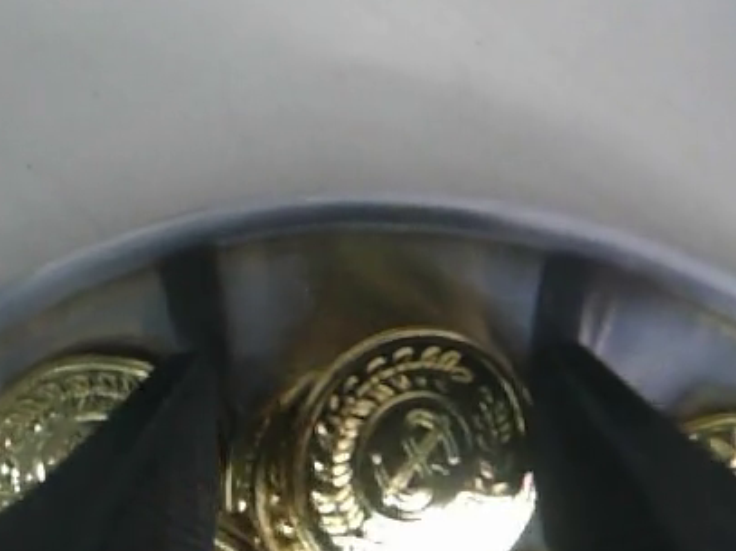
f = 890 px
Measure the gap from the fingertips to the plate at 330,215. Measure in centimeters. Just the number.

2.8

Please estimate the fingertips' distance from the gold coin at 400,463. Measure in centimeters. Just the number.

0.8

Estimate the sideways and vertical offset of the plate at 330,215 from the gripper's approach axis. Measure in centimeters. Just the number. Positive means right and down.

(-0.6, -2.5)

